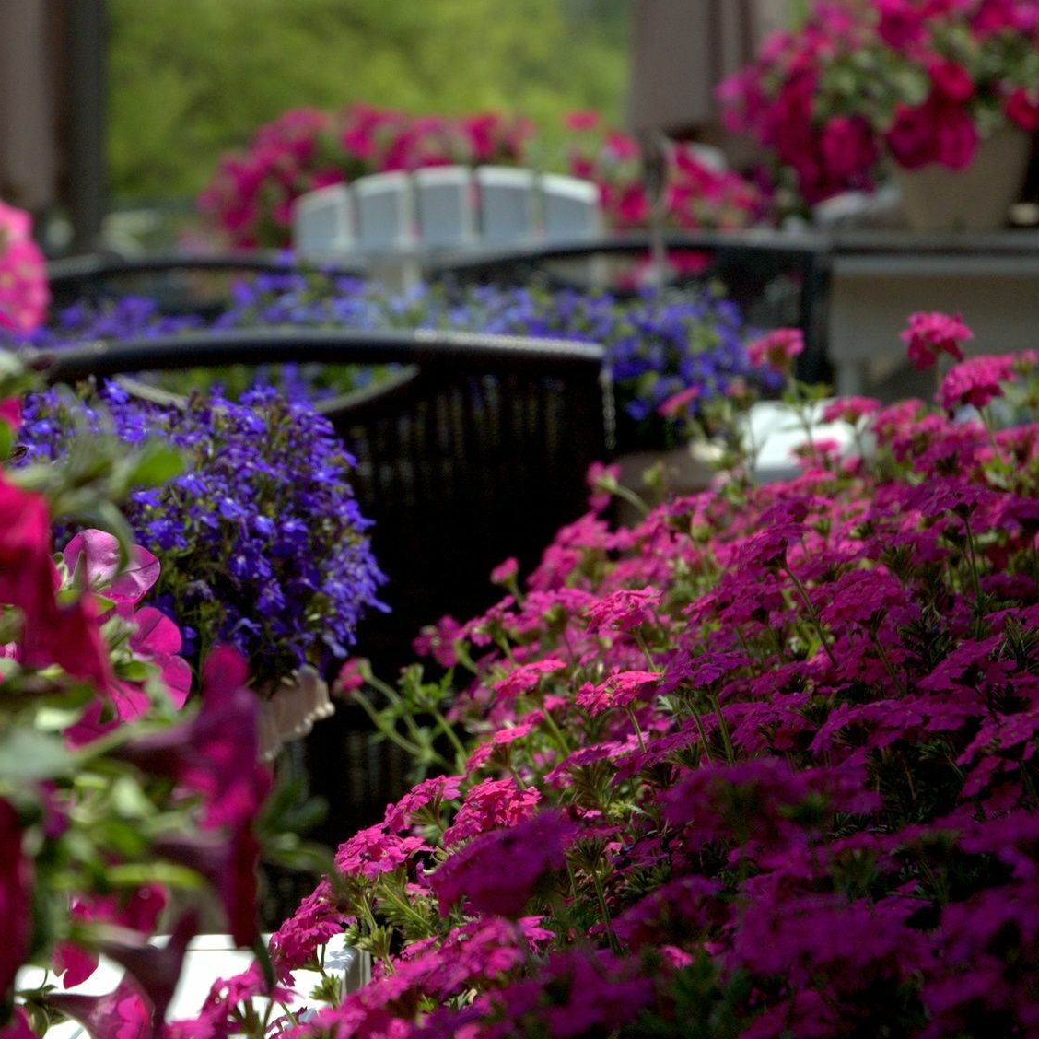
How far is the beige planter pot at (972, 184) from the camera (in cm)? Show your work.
Opposite edges: (901, 202), (1029, 154)
Physical size ≈ 37.7 cm
Size in the image = sqrt((1029 - 901)^2 + (202 - 154)^2) = 137 px
Focal length ≈ 1790 px
Depth = focal length * physical size / size in the image = 1790 * 37.7 / 137 = 492.6 cm
